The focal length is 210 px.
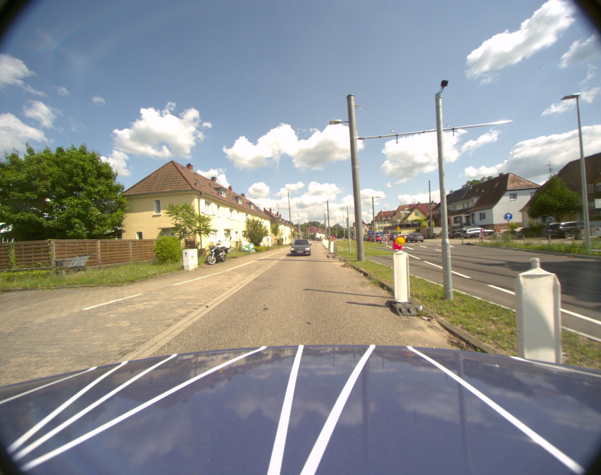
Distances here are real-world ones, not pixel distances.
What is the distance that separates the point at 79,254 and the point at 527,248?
26824 millimetres

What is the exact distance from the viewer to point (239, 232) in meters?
29.4

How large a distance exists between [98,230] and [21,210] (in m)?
4.43

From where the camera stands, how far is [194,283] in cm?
826

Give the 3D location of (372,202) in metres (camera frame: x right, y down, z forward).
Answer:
(13.25, -6.89, 39.21)

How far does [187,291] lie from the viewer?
7.08 m

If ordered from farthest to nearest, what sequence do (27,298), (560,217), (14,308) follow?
(560,217), (27,298), (14,308)

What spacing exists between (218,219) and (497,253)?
24.8m

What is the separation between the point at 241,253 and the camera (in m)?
23.7

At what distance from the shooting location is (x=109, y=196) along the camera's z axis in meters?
17.9

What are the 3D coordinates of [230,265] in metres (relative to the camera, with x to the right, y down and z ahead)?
(-4.69, 1.66, 13.93)

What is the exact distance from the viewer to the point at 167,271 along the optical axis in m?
10.7

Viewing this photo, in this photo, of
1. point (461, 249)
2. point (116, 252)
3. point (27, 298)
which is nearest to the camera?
point (27, 298)

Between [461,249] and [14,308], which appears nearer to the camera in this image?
[14,308]

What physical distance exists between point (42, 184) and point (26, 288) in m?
12.1

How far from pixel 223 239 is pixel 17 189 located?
1546 centimetres

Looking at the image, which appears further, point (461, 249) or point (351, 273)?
point (461, 249)

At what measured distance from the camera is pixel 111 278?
9.03m

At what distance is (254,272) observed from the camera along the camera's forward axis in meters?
10.6

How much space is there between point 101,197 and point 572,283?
1055 inches

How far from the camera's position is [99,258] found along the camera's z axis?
1121 cm

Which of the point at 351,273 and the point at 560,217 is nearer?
the point at 351,273

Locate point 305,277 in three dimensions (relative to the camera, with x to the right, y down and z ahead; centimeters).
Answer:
(16, 158, 900)
